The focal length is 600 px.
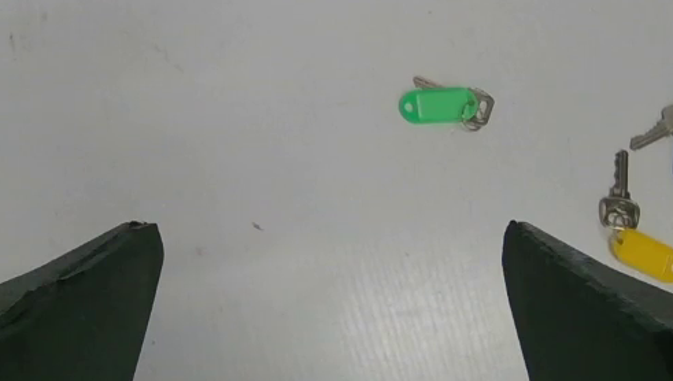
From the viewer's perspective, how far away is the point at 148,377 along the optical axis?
0.329 meters

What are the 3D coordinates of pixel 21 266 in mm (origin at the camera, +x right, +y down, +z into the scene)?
(-177, 43, 334)

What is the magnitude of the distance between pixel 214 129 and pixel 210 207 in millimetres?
48

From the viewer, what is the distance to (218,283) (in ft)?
1.124

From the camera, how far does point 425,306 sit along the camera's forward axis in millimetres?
351

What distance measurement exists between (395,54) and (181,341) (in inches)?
8.60

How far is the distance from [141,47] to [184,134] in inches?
2.53

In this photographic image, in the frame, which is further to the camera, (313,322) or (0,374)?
(313,322)

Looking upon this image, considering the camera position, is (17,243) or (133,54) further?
(133,54)

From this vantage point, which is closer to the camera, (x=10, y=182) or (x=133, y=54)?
(x=10, y=182)

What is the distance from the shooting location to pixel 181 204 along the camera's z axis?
350mm

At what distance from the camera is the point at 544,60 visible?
39.3 cm

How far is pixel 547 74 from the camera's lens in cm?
39.1

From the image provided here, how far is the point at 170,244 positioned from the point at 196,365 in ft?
0.226

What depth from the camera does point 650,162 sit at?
0.385 meters

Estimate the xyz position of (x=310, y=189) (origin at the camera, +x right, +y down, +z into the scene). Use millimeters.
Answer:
(-16, -1, 359)

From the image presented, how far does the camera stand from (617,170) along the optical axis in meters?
0.381

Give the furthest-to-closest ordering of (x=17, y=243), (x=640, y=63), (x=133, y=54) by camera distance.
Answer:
1. (x=640, y=63)
2. (x=133, y=54)
3. (x=17, y=243)

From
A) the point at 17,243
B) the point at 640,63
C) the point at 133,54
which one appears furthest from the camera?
the point at 640,63

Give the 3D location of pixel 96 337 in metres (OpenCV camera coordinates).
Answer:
(-0.045, 0.028, 0.113)

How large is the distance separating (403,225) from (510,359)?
99mm

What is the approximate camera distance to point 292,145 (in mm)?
364

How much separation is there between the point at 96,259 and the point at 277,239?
0.239m
